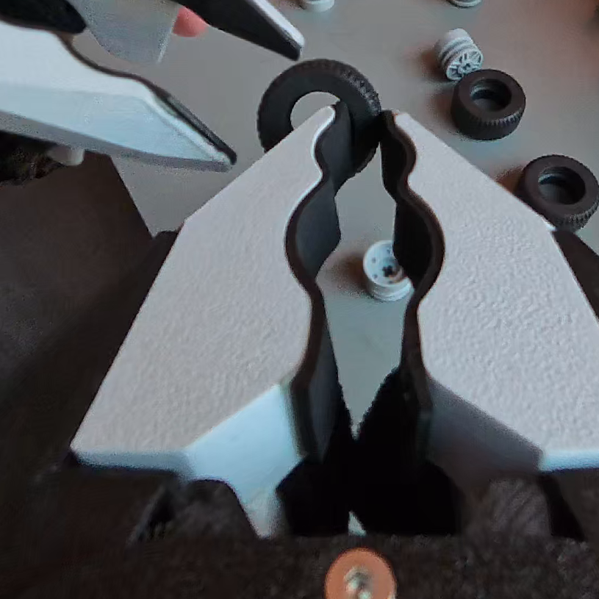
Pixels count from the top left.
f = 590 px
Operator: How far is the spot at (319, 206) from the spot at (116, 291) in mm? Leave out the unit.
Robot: 35
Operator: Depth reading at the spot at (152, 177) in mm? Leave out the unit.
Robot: 241
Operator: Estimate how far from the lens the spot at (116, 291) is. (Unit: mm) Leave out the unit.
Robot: 89
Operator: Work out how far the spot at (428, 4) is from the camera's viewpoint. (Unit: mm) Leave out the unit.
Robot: 260
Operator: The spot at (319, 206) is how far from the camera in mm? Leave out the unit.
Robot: 102
